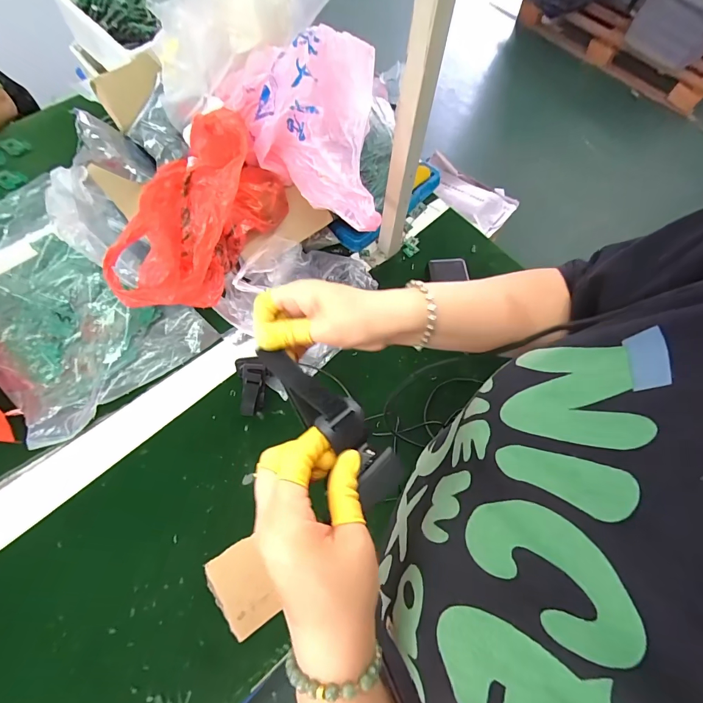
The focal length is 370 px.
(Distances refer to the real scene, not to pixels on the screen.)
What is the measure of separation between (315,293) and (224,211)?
28.8 cm

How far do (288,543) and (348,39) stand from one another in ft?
1.803

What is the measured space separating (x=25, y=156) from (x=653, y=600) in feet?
3.903

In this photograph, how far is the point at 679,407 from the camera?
0.569 ft

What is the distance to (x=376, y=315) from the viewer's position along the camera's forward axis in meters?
0.293

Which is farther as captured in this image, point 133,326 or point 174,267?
point 133,326

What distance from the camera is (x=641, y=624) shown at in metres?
0.137

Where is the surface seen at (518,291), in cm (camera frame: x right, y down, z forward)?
(15.4, -5.5, 34.2)

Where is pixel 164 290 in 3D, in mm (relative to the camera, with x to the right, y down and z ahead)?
(-249, -81, 495)

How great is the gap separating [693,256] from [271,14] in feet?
1.991

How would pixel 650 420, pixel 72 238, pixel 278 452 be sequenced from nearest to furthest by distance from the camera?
pixel 650 420, pixel 278 452, pixel 72 238

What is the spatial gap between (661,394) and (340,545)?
18.5cm

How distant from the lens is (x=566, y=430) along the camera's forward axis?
0.207m

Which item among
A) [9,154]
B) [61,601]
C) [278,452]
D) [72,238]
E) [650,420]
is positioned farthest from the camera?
[9,154]

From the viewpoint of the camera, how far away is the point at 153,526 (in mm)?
535

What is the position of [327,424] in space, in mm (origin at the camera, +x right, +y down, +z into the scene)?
(-16, 49, 249)

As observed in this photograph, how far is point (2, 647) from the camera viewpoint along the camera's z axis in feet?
1.568

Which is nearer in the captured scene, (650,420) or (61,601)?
(650,420)

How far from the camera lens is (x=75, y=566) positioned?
51.2 centimetres

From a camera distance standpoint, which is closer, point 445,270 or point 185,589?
point 185,589

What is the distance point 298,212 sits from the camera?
642mm

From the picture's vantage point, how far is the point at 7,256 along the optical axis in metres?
0.716

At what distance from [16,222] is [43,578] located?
0.609 m
